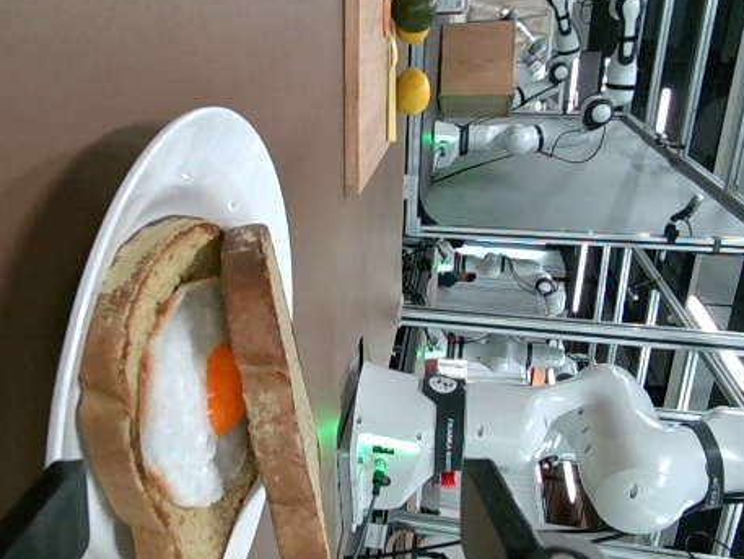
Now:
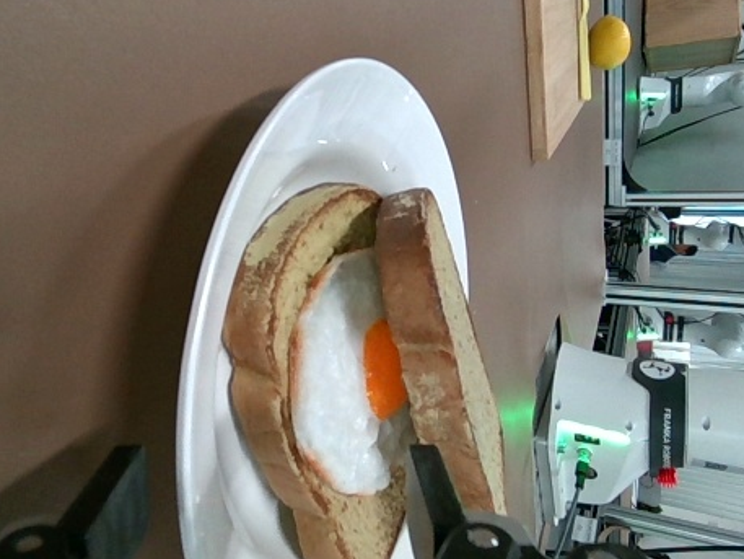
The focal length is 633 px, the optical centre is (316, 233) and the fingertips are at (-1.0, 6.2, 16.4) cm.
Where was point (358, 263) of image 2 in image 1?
[202, 291]
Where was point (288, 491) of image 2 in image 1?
[129, 508]
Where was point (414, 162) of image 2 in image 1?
[252, 199]
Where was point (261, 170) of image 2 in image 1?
[129, 211]
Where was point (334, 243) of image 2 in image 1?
[180, 273]
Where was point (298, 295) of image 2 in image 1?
[149, 322]
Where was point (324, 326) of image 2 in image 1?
[172, 351]
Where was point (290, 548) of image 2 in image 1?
out of view
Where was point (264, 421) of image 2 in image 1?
[112, 441]
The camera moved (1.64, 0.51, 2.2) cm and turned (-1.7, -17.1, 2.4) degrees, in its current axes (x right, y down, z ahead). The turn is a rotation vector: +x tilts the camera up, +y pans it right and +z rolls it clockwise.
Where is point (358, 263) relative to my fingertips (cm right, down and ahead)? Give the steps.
Same point in image 1: (202, 291)
Lens distortion: small
Corrected for the turn = (202, 291) rotated by (1.7, 17.1, -2.4) degrees = (395, 272)
Disparity in x = 395 − 358 = 37 px
Pixels from centre = 395 − 316 = 79 px
Depth = (focal length × move right − pixels from centre × move ahead) / disparity = (633 × 1.64 − 79 × 2.2) / 37 = (1038.12 − 173.8) / 37 = 864.32 / 37 = 23.4 cm
Right of the camera = (x − centre x) × depth / focal length = (358 − 316) × 23.4 / 633 = 1.6 cm
Down from the camera = (y − centre y) × depth / focal length = (263 − 233) × 23.4 / 633 = 1.1 cm
From the fingertips = (right, down, depth) − fingertips = (1.6, 1.1, 23.4) − (-1.0, 6.2, 16.4) = (2.6, -5.1, 7.0) cm
Between the fingers? no
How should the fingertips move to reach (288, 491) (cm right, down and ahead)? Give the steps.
Same point in image 1: (129, 508)
Lens distortion: small
Corrected for the turn = (129, 508) rotated by (1.7, 17.1, -2.4) degrees = (335, 479)
Disparity in x = 335 − 288 = 47 px
Pixels from centre = 335 − 316 = 19 px
Depth = (focal length × move right − pixels from centre × move ahead) / disparity = (633 × 1.64 − 19 × 2.2) / 47 = (1038.12 − 41.8) / 47 = 996.32 / 47 = 21.2 cm
Right of the camera = (x − centre x) × depth / focal length = (288 − 316) × 21.2 / 633 = -0.9 cm
Down from the camera = (y − centre y) × depth / focal length = (491 − 233) × 21.2 / 633 = 8.6 cm
From the fingertips = (right, down, depth) − fingertips = (-0.9, 8.6, 21.2) − (-1.0, 6.2, 16.4) = (0.1, 2.4, 4.8) cm
Between the fingers? no
